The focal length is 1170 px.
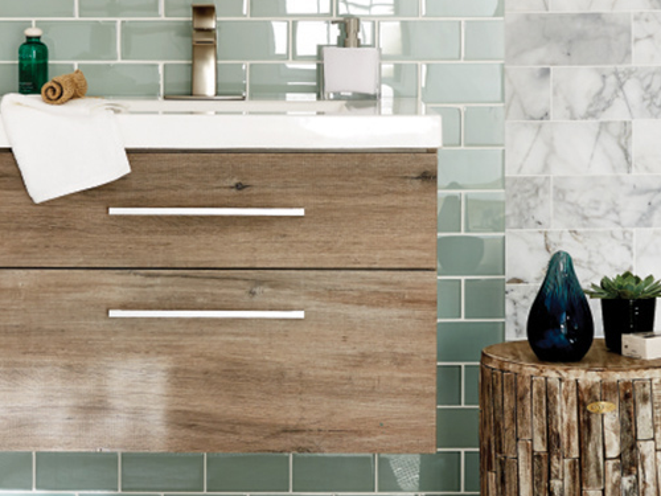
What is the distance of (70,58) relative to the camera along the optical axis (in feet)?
9.08

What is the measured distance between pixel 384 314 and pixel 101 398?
1.95ft

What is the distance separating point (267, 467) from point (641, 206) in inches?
45.6

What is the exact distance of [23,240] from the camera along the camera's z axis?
2.30 m

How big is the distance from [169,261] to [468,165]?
33.8 inches

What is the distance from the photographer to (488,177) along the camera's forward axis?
2.84m

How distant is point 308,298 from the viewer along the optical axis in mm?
2342

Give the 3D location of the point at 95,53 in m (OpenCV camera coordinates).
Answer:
(-0.56, -0.46, 2.77)

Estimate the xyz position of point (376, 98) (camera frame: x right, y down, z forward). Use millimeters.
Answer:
(104, -345, 2735)

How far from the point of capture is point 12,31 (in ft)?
9.04

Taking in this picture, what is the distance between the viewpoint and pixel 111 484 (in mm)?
2842

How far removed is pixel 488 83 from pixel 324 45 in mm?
401

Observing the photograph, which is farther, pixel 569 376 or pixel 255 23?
pixel 255 23

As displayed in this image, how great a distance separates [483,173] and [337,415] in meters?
0.79

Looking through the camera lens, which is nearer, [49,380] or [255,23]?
[49,380]

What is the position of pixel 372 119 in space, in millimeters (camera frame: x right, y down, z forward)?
(82, -255, 2348)

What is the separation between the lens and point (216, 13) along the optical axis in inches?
109

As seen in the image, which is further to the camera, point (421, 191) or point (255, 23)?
point (255, 23)

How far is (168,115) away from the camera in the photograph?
231 centimetres

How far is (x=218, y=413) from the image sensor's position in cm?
234

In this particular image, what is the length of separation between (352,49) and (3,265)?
93 cm
